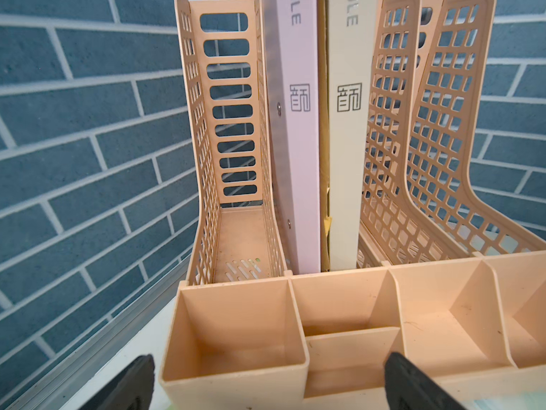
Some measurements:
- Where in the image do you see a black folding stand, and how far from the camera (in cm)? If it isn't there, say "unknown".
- unknown
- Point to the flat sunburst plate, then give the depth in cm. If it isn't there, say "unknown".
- unknown
